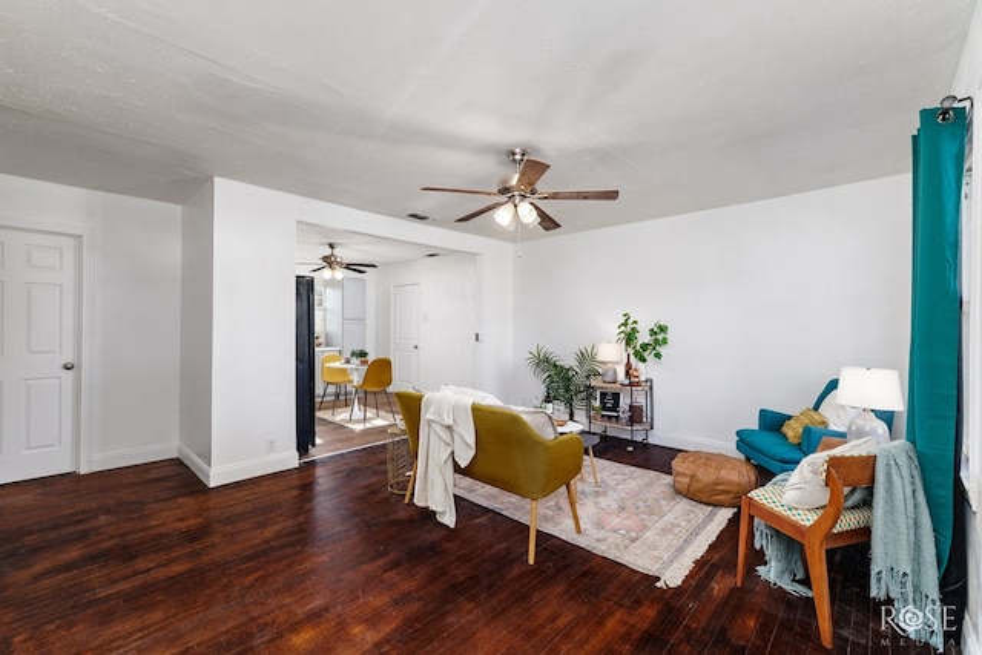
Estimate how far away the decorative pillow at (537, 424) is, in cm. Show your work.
Endpoints: (512, 405), (549, 439)
Physical span: about 29.9 cm
Span in pixels = sqrt((549 - 512)^2 + (439 - 405)^2) = 50 px
Focal length: about 430 px
Distance from the camera = focal length * physical span / span in pixels = 430 * 29.9 / 50 = 257.1 cm
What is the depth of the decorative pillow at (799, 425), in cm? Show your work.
Endpoints: (784, 436), (821, 414)
Physical span: about 32.8 cm
Span in pixels = sqrt((821 - 784)^2 + (436 - 414)^2) = 43 px
Distance from the camera = focal length * physical span / span in pixels = 430 * 32.8 / 43 = 328.0 cm
